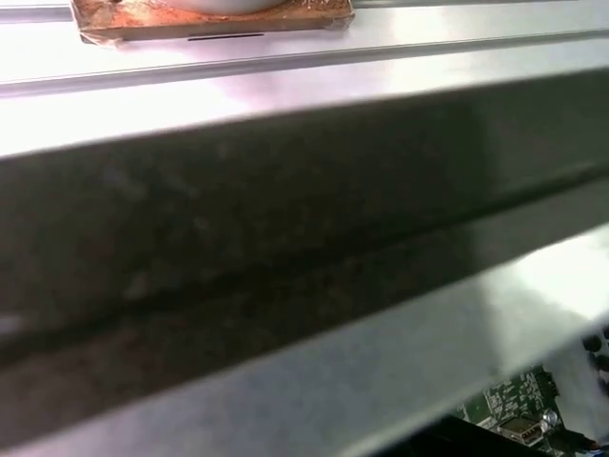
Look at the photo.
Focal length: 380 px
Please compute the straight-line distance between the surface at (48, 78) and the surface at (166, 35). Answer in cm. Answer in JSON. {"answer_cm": 6.1}
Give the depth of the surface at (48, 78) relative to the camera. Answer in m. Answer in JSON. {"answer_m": 0.178}
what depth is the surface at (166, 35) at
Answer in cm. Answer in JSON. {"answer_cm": 19.8}
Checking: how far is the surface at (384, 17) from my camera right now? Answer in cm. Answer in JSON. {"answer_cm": 25.0}
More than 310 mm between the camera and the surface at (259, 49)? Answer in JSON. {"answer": false}
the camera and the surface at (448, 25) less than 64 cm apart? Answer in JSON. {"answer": true}
